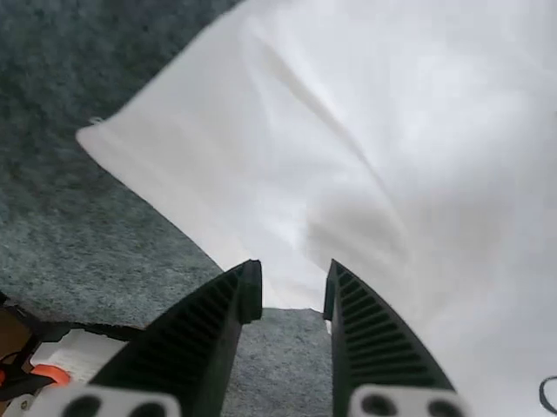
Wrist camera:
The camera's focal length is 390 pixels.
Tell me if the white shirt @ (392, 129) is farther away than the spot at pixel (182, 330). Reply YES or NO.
YES
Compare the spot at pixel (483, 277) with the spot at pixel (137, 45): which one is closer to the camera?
The spot at pixel (137, 45), I think.
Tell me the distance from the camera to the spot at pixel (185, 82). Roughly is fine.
Roughly 12 cm from the viewpoint.
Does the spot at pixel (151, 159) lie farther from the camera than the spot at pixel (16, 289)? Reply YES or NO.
NO
